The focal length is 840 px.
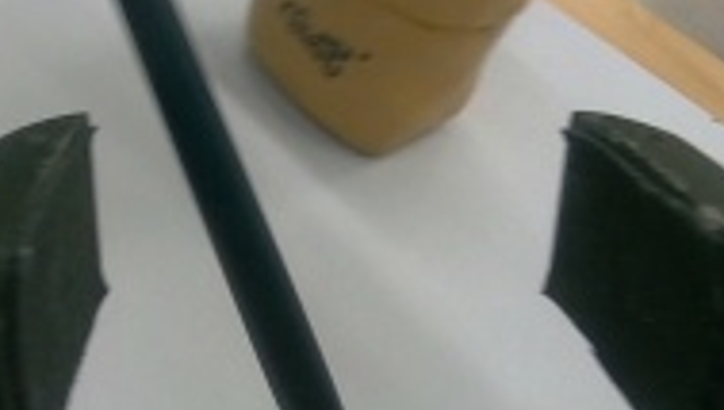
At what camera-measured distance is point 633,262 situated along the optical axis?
91 millimetres

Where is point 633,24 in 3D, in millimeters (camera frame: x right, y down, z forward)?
(146, -98, 469)

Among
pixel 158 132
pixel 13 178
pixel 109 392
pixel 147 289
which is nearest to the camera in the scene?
pixel 13 178

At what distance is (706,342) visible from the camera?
3.13 inches

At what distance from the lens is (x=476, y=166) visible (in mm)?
308

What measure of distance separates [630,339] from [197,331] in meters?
0.15

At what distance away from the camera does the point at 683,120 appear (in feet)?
1.24

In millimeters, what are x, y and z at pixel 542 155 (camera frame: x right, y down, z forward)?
(67, -19, 326)

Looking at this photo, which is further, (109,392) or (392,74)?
(392,74)

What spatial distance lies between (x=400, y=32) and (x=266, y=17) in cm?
5.5

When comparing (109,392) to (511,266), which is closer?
(109,392)

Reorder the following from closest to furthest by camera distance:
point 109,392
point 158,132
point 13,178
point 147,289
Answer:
point 13,178 < point 109,392 < point 147,289 < point 158,132

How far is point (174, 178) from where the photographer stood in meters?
0.25

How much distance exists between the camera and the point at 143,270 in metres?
0.23

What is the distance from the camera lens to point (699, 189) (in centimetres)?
8.6

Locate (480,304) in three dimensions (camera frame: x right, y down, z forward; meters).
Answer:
(0.036, 0.031, 0.264)

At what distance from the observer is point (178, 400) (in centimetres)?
20.6

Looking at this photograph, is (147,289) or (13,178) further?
(147,289)

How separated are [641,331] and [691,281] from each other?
1.1cm

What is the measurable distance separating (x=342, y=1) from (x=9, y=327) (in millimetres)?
207

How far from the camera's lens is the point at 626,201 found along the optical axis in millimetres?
91

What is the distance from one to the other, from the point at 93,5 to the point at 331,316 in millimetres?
149

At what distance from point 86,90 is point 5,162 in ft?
0.64
